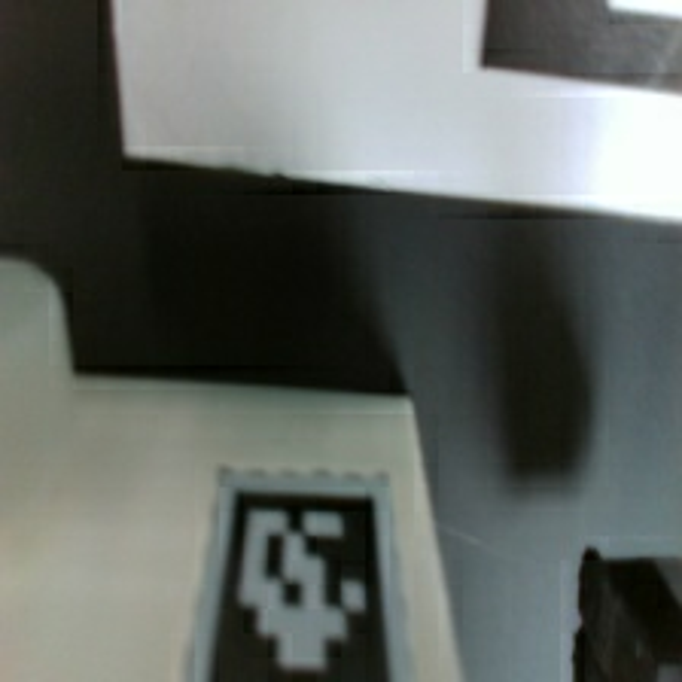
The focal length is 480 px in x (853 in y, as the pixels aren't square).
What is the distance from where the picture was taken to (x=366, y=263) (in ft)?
0.266

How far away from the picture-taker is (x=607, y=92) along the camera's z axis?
7.4cm

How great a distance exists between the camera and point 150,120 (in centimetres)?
7.5

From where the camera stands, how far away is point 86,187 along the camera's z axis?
7.7 cm

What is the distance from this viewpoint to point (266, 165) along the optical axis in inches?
3.01

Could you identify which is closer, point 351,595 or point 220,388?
point 351,595

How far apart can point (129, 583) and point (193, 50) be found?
4.3 centimetres

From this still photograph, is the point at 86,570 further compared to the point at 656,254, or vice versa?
the point at 656,254

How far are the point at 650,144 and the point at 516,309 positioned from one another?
0.025 metres

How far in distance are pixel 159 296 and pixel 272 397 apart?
2.1cm

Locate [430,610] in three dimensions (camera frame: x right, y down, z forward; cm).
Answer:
(1.1, 2.0, 6.1)

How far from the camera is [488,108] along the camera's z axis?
0.075 meters

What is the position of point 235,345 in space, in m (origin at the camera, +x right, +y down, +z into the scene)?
(-0.019, 0.001, 0.084)

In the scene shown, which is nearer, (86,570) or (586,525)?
(86,570)

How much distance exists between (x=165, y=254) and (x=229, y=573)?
0.111ft

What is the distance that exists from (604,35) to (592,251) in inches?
0.78

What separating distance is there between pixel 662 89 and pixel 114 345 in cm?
9.2

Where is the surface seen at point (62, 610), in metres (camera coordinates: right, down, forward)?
(-0.034, 0.019, 0.058)

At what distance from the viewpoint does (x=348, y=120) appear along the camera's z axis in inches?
2.94

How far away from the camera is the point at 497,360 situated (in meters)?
0.086

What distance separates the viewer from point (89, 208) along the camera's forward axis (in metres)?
0.078
